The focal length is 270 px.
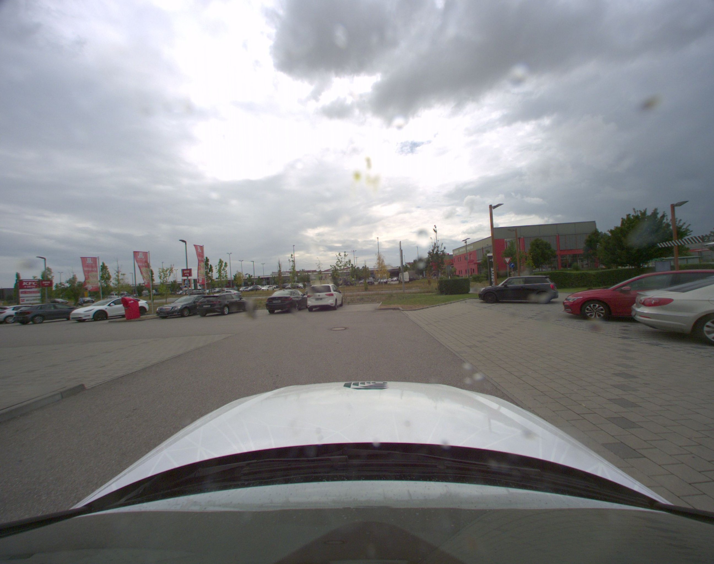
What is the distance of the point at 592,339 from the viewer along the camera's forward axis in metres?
6.02

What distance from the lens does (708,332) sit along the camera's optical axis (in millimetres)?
5116

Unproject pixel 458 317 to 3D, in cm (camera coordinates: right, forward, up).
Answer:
(371, 1026, -141)

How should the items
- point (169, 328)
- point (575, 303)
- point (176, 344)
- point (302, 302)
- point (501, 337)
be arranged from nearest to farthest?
1. point (501, 337)
2. point (176, 344)
3. point (575, 303)
4. point (169, 328)
5. point (302, 302)

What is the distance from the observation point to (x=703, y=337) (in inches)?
204

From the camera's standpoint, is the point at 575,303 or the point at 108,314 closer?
the point at 575,303

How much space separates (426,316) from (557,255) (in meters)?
54.2

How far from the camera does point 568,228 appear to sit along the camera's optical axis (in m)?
60.8

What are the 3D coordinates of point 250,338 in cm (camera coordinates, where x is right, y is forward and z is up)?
(-327, 783, -169)

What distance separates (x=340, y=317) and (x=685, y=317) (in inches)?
404

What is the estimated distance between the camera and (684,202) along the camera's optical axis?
18367mm

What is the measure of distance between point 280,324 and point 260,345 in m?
3.92

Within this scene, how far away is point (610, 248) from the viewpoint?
25.1m

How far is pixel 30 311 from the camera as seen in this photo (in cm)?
1970

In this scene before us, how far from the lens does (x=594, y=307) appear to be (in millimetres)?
8317

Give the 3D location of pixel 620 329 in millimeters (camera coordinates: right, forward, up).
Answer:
(6635, 6857, -1245)

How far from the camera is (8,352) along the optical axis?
814 cm

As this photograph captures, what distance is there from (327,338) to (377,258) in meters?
46.8

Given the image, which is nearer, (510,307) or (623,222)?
(510,307)

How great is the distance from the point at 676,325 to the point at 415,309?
883cm

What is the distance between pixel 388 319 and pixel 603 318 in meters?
6.80

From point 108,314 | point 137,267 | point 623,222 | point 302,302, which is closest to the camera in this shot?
point 302,302
